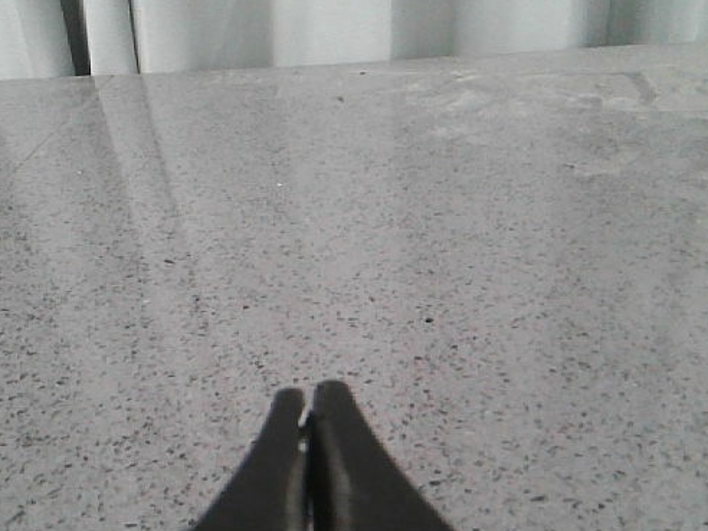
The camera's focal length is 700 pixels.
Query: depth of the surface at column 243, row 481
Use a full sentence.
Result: From where the picture was taken, the surface at column 243, row 481 is about 8.4 cm away.
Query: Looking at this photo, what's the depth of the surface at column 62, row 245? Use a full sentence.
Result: The distance between the camera and the surface at column 62, row 245 comes out to 36.1 cm.
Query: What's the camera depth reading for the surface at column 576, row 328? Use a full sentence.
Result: The surface at column 576, row 328 has a depth from the camera of 27.8 cm.
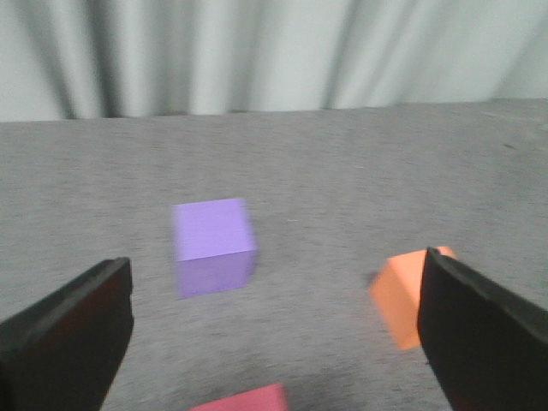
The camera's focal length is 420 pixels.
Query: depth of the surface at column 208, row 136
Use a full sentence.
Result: From where the picture was taken, the surface at column 208, row 136 is about 53.0 cm away.
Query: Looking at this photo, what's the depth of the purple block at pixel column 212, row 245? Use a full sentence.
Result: The distance between the camera and the purple block at pixel column 212, row 245 comes out to 34.8 cm.
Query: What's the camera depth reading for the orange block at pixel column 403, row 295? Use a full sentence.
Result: The orange block at pixel column 403, row 295 has a depth from the camera of 36.1 cm.
